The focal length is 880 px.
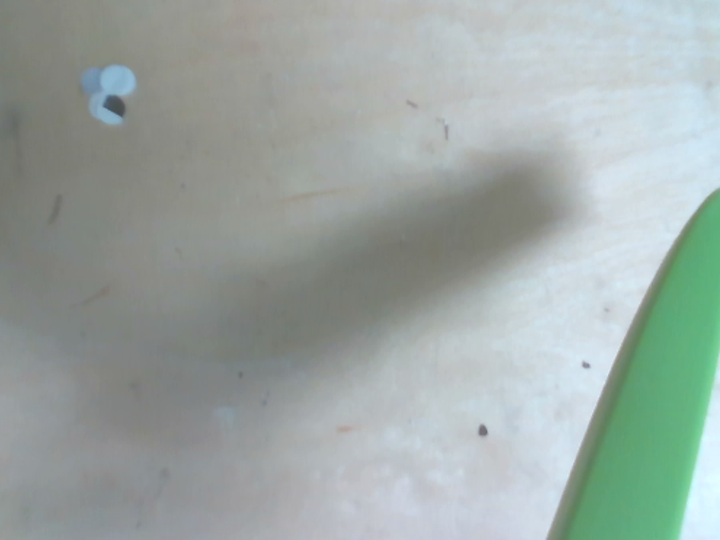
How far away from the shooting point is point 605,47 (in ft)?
0.80

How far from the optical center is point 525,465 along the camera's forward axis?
0.799ft

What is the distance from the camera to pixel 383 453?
24.2cm

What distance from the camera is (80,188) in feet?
0.79

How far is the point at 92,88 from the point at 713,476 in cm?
20.0

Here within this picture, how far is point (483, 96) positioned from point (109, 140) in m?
0.10

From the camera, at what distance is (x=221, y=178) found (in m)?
0.24

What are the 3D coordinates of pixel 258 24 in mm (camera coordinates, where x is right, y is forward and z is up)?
(-28, 241, 67)

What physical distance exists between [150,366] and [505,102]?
121 mm

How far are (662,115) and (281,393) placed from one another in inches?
5.07

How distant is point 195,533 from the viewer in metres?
0.24

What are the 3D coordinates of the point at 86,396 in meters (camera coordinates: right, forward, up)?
(-0.074, 0.239, -0.035)

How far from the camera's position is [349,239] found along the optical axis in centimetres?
24.2

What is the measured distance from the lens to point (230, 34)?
0.24 meters

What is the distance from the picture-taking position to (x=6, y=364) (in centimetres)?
23.9

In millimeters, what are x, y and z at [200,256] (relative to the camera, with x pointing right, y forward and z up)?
(-44, 240, 4)

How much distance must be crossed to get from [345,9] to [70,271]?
0.10 m

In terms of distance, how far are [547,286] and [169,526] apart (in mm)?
122
